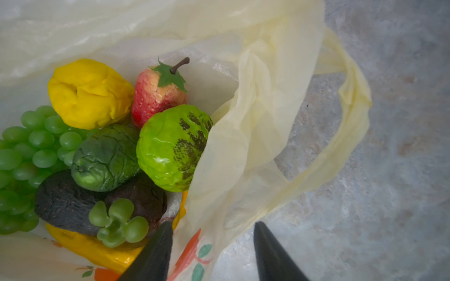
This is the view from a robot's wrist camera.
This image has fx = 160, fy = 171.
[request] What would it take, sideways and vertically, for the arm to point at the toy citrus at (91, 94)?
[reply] 0.105 metres left / 0.061 metres up
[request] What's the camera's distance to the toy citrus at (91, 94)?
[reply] ~0.131 metres
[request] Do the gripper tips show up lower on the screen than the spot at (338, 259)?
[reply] no
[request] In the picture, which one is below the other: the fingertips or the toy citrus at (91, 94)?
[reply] the fingertips
